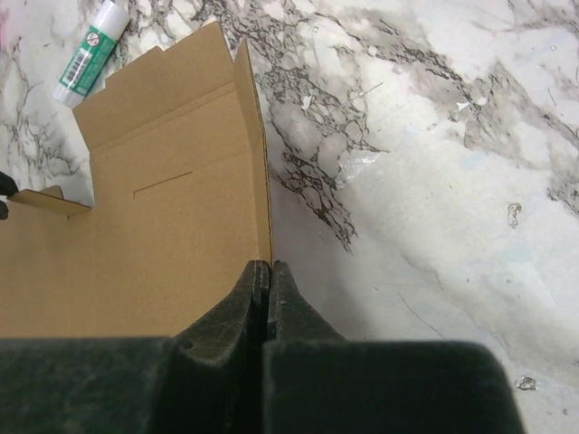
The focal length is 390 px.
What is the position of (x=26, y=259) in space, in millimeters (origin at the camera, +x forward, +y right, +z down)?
(294, -200, 33)

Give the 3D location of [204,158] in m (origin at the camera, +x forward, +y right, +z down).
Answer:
(0.216, -0.047, -0.032)

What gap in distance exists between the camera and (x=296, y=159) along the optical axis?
0.767ft

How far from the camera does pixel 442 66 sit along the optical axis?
0.693 ft

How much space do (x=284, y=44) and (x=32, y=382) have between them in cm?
24.7

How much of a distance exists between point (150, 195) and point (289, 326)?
0.179 metres

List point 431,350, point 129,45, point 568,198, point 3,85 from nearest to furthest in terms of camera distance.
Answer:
1. point 431,350
2. point 568,198
3. point 129,45
4. point 3,85

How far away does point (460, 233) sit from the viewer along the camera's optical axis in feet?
0.649

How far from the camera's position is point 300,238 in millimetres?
226

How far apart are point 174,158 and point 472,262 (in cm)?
17.0

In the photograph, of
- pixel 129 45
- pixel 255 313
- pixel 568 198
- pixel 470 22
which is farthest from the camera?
pixel 129 45

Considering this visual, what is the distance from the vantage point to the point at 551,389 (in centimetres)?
17.7

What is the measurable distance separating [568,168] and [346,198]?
107 mm

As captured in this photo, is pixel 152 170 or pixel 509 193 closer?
pixel 509 193

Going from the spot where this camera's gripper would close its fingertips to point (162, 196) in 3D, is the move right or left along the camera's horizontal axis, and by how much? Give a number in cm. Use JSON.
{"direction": "left", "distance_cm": 6.9}

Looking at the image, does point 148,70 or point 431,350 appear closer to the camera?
point 431,350

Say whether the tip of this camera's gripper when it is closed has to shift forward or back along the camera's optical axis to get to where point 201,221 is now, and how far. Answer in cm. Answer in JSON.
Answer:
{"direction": "forward", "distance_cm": 6.4}

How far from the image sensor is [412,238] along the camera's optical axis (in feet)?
0.674

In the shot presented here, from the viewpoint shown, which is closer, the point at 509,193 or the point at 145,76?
the point at 509,193

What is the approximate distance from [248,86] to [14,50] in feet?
0.888

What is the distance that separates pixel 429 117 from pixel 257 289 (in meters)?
0.150

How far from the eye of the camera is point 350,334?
0.211 m

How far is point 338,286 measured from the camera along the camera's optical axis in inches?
8.49

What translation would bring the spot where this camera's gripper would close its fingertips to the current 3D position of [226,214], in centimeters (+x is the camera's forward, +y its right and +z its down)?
(5.5, -2.6, -2.1)

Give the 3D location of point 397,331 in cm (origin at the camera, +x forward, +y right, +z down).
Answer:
(20.2, 5.6, 5.9)

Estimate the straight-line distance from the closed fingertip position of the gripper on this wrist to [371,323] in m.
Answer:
0.085

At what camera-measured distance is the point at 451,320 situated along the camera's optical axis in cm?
19.4
